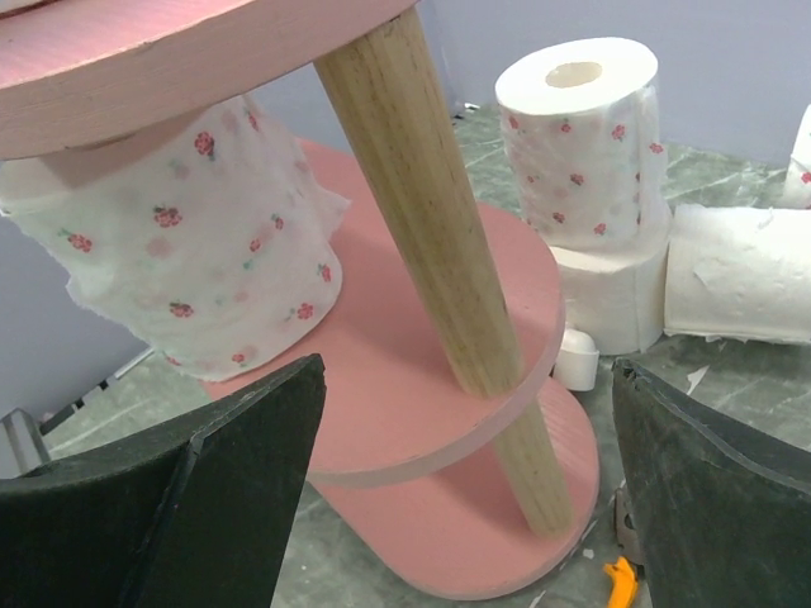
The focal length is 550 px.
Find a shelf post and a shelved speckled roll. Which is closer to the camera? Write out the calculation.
Shelf post: pixel (445, 241), depth: about 17.4 cm
Shelved speckled roll: pixel (179, 253), depth: about 22.6 cm
Depths: 17.4 < 22.6
Closer: shelf post
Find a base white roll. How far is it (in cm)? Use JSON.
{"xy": [616, 298], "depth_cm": 42.1}
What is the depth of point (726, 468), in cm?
7.8
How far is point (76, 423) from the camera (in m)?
0.58
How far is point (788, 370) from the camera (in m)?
0.42
